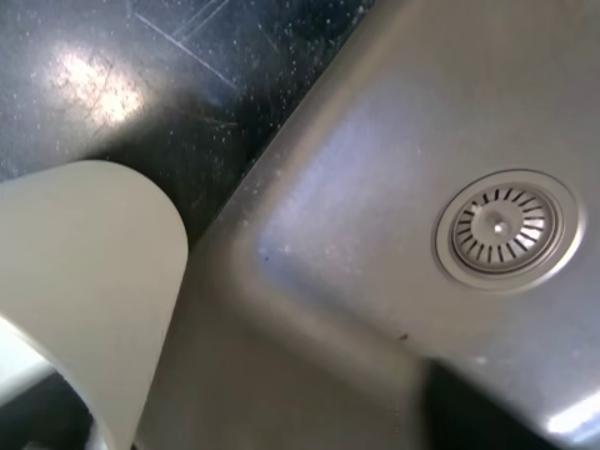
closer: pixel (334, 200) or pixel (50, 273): pixel (50, 273)
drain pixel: (508, 229)
